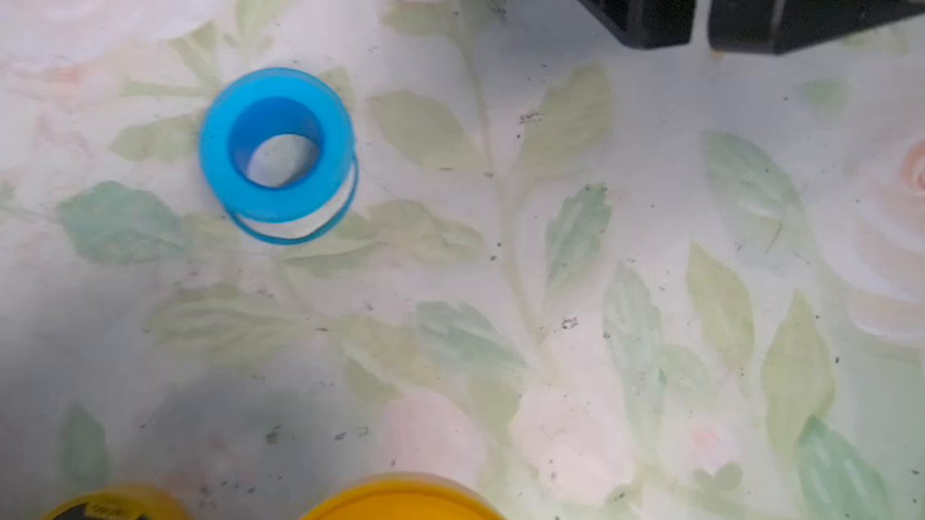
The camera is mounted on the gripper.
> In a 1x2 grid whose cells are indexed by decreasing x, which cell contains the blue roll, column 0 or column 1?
Column 1
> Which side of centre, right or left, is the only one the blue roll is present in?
Left
